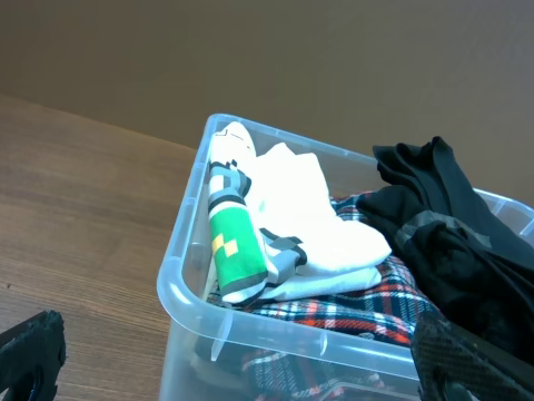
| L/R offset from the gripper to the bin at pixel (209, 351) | left: 15 millimetres |
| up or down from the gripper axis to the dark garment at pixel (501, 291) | down |
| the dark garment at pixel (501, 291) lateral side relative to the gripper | right |
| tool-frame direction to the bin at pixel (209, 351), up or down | down |
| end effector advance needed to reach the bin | 57 millimetres |
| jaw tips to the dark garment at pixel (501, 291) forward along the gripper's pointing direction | 112 millimetres |
